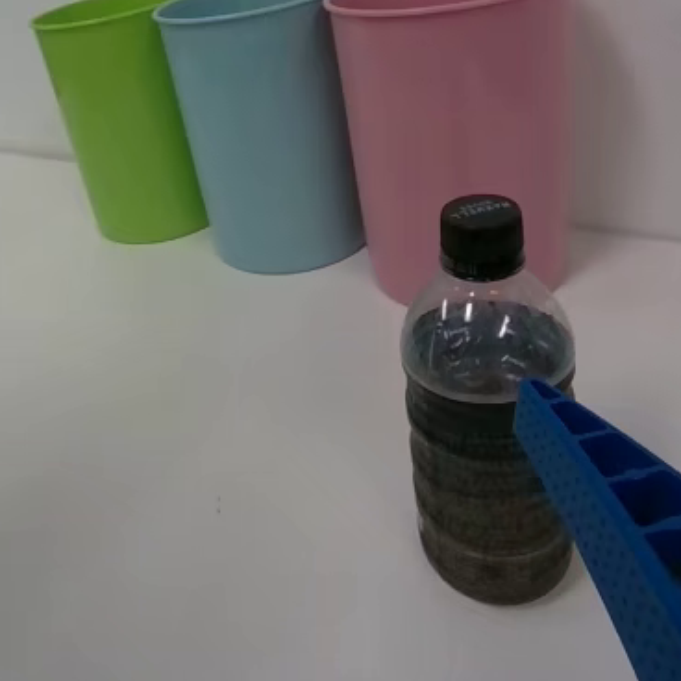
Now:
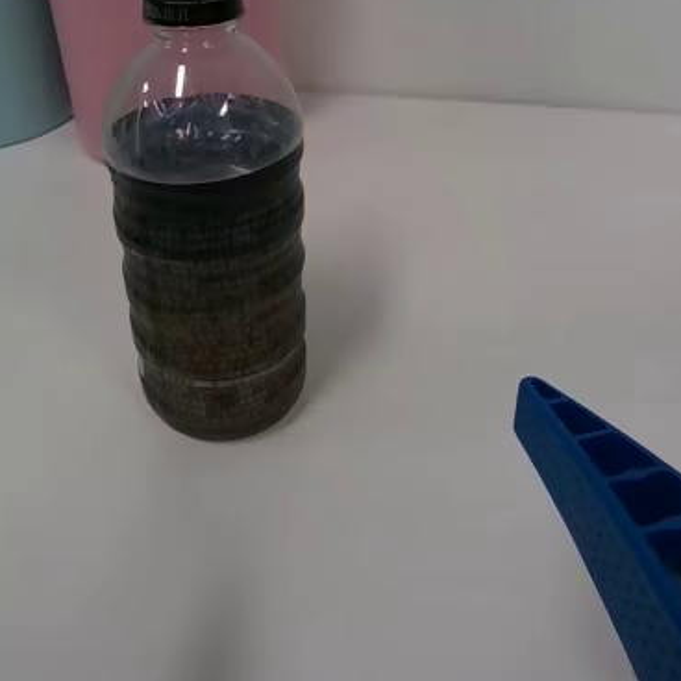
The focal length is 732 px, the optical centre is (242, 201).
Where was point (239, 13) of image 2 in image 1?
[521, 264]
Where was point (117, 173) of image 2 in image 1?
[412, 379]
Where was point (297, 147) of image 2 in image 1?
[568, 373]
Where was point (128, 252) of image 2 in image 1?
[416, 434]
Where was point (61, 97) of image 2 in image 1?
[357, 228]
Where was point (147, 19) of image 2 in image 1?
[442, 266]
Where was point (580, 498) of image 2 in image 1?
on the gripper
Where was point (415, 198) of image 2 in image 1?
out of view
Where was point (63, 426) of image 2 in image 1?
[351, 558]
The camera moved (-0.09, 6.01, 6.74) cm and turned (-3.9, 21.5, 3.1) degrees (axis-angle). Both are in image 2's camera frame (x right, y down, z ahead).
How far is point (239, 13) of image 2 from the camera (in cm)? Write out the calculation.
Match in image 1: (521, 264)
Lens distortion: small
With the camera's turn undone = (521, 264) rotated by (3.9, -21.5, -3.1) degrees = (235, 204)
Shift in y = 204 - 13 = 191 px
Pixels from centre = 204 - 201 = 3 px
Depth = (focal length * move down - pixels from centre * move ahead) / shift = (732 * 6.01 - 3 * 6.74) / 191 = (4399.32 - 20.22) / 191 = 4379.1 / 191 = 22.9 cm
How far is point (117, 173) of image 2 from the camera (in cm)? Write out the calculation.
Match in image 1: (412, 379)
Lens distortion: small
With the camera's turn undone = (412, 379) rotated by (3.9, -21.5, -3.1) degrees = (141, 322)
Shift in y = 322 - 173 = 149 px
Pixels from centre = 322 - 201 = 121 px
Depth = (focal length * move down - pixels from centre * move ahead) / shift = (732 * 6.01 - 121 * 6.74) / 149 = (4399.32 - 815.54) / 149 = 3583.78 / 149 = 24.1 cm
